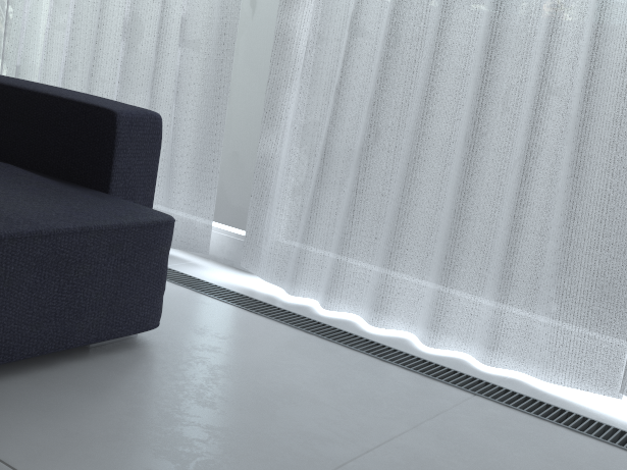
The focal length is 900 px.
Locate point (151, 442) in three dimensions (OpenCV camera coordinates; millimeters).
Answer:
(-280, 358, 1558)

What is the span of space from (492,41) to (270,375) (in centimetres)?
96

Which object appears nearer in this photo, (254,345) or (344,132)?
(254,345)

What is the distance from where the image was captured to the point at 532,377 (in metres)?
2.30

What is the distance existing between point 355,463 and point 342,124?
1115mm

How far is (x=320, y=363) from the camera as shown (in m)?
2.12

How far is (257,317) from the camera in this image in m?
2.39

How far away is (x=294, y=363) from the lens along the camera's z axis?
6.86ft

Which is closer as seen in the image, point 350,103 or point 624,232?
point 624,232

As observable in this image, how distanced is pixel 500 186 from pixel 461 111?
22cm

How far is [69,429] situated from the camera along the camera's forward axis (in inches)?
61.0

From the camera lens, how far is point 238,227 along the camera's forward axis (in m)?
2.91

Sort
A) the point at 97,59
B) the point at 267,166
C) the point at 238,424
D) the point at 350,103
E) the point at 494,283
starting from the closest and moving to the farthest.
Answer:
the point at 238,424 → the point at 494,283 → the point at 350,103 → the point at 267,166 → the point at 97,59

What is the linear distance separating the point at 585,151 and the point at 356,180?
24.1 inches

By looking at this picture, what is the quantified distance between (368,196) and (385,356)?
17.7 inches

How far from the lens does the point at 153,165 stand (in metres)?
2.27

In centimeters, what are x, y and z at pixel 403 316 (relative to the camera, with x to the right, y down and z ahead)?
(24, 22, 245)

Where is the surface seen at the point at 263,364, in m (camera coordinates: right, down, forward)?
(-0.11, 0.29, 2.05)

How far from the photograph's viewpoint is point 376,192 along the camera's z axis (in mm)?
2450

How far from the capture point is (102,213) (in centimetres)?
189

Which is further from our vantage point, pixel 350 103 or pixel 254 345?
pixel 350 103

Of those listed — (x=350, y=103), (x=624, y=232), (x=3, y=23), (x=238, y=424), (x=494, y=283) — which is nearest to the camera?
(x=238, y=424)

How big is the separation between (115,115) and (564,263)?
1.12 metres
